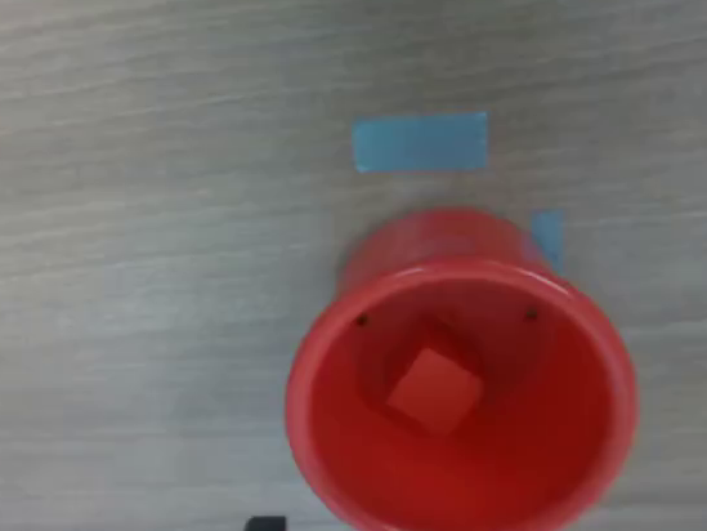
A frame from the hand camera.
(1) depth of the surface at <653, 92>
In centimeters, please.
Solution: Approximately 25.1 centimeters.
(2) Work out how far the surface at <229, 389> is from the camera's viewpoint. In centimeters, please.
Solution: Approximately 30.1 centimeters.
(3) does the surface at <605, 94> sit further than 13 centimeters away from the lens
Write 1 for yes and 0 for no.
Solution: 1
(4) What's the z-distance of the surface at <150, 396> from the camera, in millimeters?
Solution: Approximately 304 millimeters.
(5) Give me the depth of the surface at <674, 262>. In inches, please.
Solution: Approximately 10.8 inches.
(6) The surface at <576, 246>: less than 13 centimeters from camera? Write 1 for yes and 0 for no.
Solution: 0
